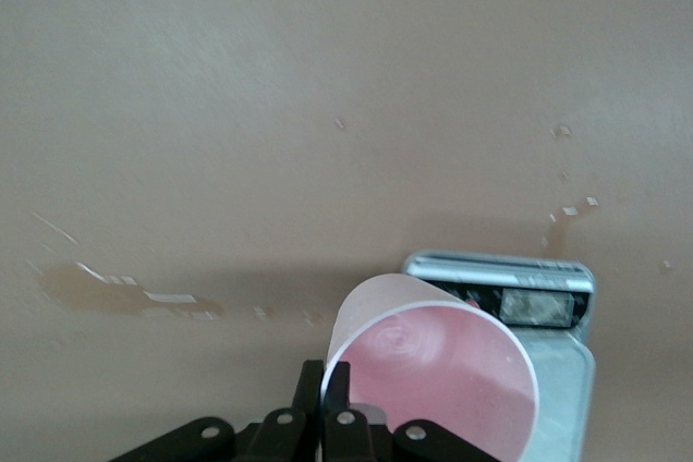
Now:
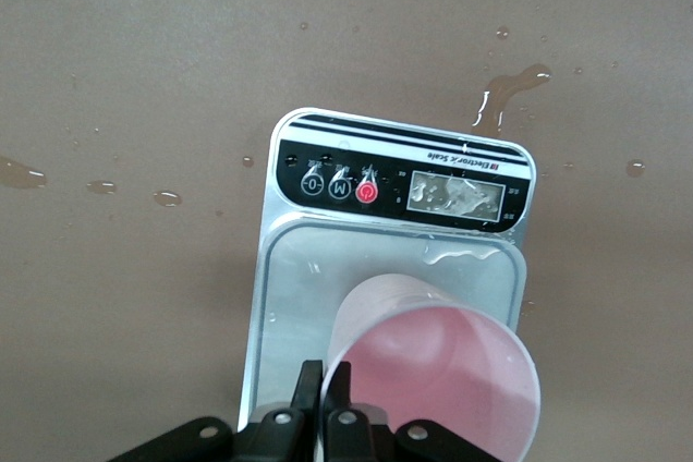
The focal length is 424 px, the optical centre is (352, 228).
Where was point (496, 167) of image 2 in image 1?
[565, 283]
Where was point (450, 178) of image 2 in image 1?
[531, 293]
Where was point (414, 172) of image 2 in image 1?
[504, 290]
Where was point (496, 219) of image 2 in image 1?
[567, 323]
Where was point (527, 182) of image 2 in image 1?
[589, 293]
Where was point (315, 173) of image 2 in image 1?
hidden
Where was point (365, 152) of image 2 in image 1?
[471, 281]
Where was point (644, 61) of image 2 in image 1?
[668, 190]
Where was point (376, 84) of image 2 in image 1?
[471, 220]
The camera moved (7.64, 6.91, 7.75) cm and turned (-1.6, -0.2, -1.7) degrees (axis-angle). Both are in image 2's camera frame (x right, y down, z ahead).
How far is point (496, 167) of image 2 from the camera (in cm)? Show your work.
In image 1: (565, 283)
Lens distortion: small
Without the rotation = (565, 283) rotated by (1.6, 0.2, 1.7) degrees = (565, 277)
Parallax in y = 277 - 167 = 110 px
Pixels from centre = 277 - 228 = 49 px
Depth = (focal length × move down - pixels from centre × move ahead) / parallax = (424 × 6.91 - 49 × 7.75) / 110 = (2929.84 - 379.75) / 110 = 2550.09 / 110 = 23.2 cm
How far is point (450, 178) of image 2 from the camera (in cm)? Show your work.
In image 1: (531, 293)
Lens distortion: small
Without the rotation = (531, 293) rotated by (1.6, 0.2, 1.7) degrees = (530, 286)
Parallax in y = 286 - 178 = 108 px
Pixels from centre = 286 - 228 = 58 px
Depth = (focal length × move down - pixels from centre × move ahead) / parallax = (424 × 6.91 - 58 × 7.75) / 108 = (2929.84 - 449.5) / 108 = 2480.34 / 108 = 23.0 cm
